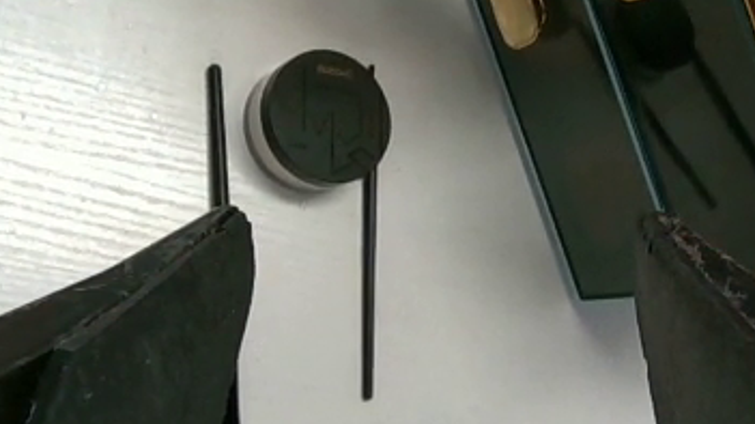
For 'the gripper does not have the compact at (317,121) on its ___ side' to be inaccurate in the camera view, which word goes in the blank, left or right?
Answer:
left
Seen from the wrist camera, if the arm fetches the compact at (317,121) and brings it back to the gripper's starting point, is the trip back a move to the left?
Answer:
no
